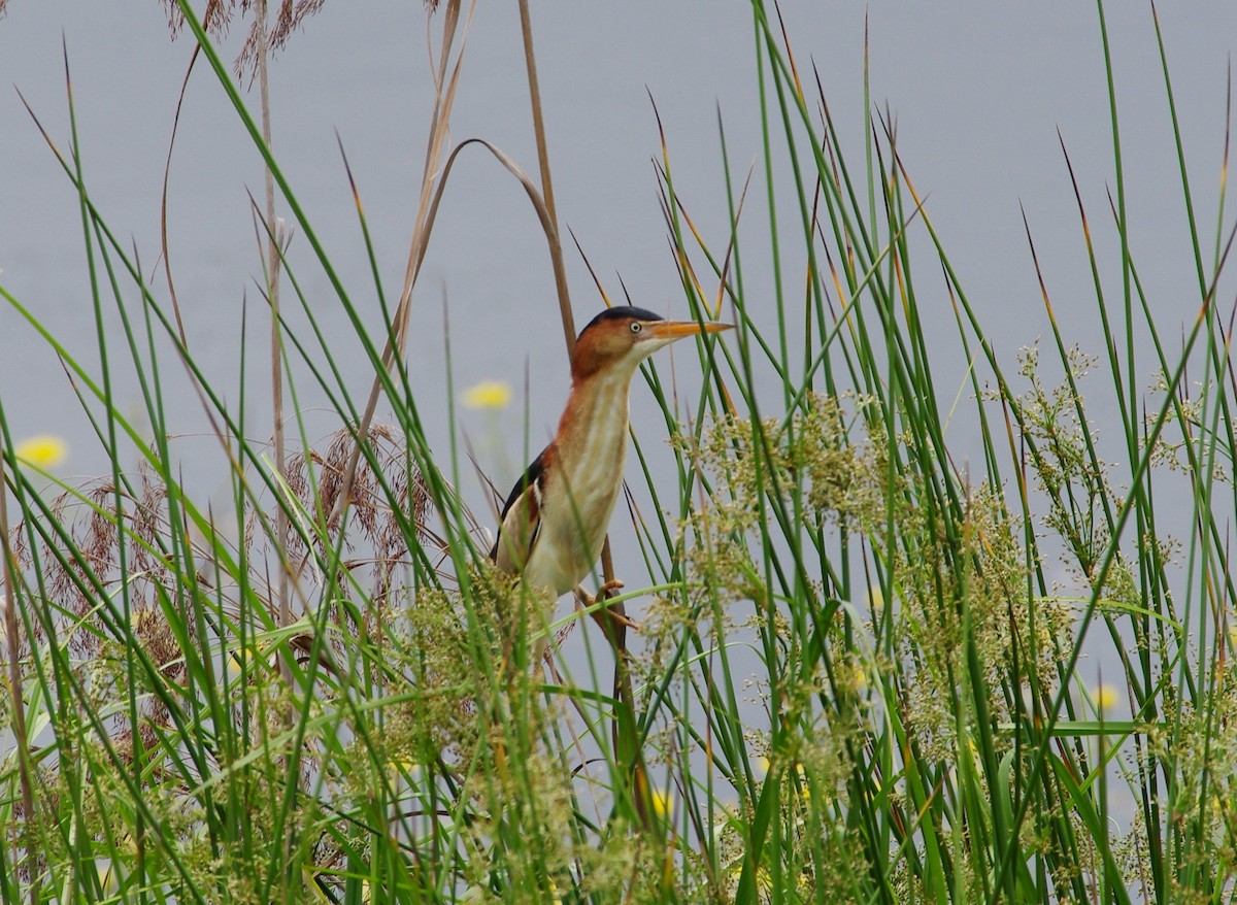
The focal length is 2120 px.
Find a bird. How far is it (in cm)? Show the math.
Location: (581, 454)
Opposite edges: (542, 646), (643, 310)
Apparent size = sqrt((643 - 542)^2 + (646 - 310)^2) = 351 px
Actual size: about 18.0 cm
Depth = focal length * actual size / apparent size = 2120 * 18.0 / 351 = 108.7 cm
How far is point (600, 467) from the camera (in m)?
1.069
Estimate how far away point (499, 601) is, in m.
0.772
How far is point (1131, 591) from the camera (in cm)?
95.7
